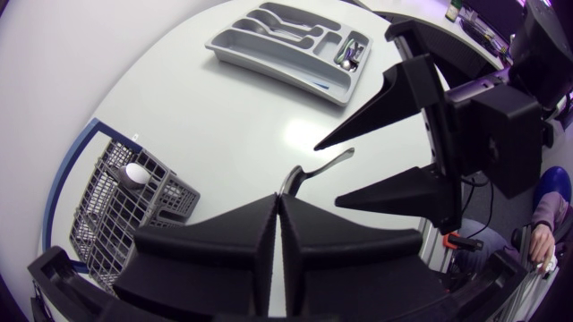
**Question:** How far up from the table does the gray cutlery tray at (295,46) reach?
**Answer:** 5.7 cm.

